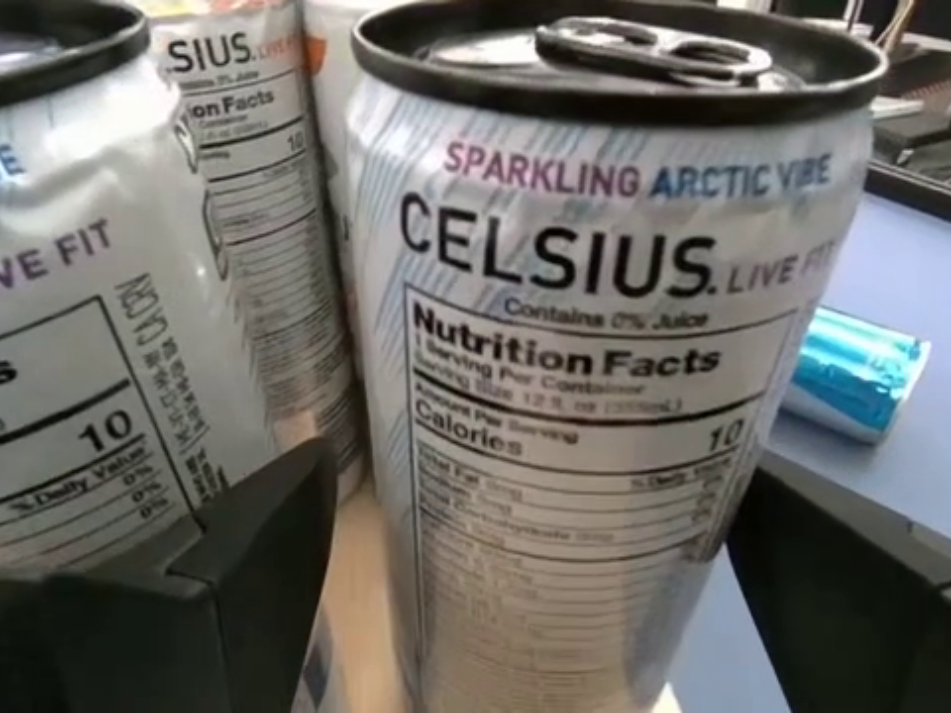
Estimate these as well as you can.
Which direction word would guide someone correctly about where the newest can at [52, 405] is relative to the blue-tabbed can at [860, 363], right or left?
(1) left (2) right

(1) left

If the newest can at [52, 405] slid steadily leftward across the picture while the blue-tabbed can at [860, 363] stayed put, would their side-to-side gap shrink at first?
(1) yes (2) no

(2) no

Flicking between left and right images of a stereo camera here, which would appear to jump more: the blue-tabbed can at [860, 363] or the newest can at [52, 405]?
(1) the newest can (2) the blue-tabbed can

(1) the newest can

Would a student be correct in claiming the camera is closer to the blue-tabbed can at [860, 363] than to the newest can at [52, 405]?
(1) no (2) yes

(1) no

